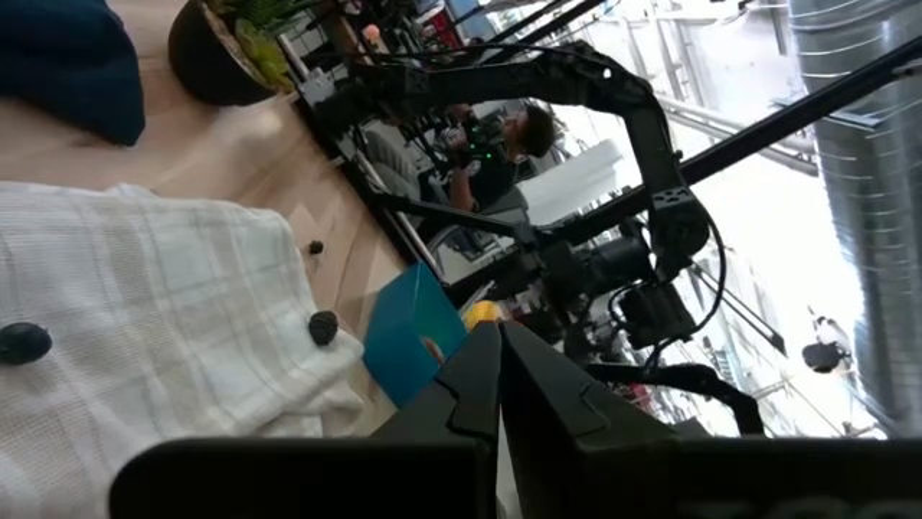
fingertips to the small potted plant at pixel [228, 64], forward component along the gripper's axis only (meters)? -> I'd say 0.354 metres.
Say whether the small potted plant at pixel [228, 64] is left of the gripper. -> Yes.
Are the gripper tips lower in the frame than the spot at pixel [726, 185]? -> Yes.
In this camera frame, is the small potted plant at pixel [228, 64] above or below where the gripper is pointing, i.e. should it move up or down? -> Go up to aim at the small potted plant at pixel [228, 64].
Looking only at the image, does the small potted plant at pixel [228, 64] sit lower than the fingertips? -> No.
